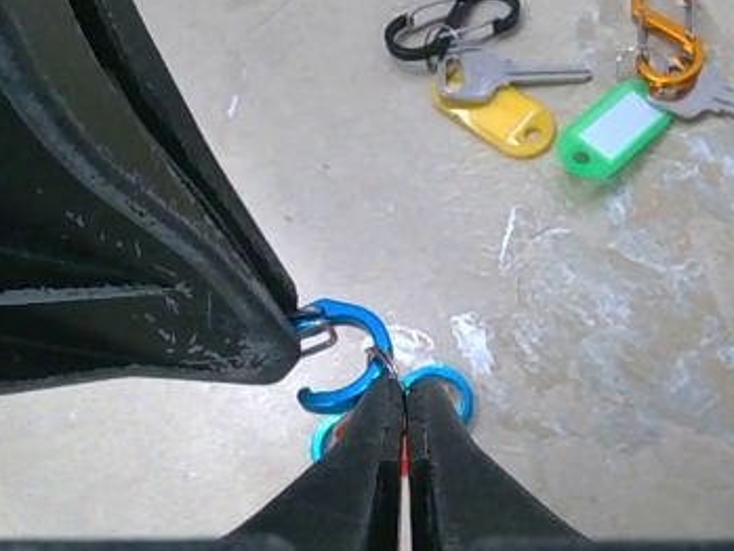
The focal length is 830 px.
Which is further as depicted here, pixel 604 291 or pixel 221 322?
pixel 604 291

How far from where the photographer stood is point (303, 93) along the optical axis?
30.6 cm

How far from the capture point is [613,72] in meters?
0.287

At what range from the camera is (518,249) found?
26.7cm

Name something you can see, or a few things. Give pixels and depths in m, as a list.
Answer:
- black clip [449,15]: 0.301 m

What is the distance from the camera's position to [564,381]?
247mm

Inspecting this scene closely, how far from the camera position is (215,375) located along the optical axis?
149 mm

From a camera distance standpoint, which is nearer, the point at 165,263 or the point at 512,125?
the point at 165,263

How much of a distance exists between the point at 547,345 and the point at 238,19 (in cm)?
17.6

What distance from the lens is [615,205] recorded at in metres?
0.267

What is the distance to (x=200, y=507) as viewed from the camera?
253 millimetres

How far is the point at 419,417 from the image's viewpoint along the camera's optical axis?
118mm

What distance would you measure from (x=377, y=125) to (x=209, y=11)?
89 mm

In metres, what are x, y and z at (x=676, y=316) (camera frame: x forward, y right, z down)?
(0.248, 0.095, 0.013)

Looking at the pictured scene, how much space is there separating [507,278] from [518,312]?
12mm

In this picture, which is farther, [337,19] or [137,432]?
[337,19]

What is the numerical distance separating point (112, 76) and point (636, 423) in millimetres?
185

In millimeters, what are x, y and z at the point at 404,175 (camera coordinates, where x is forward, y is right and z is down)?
(285, 13, -34)
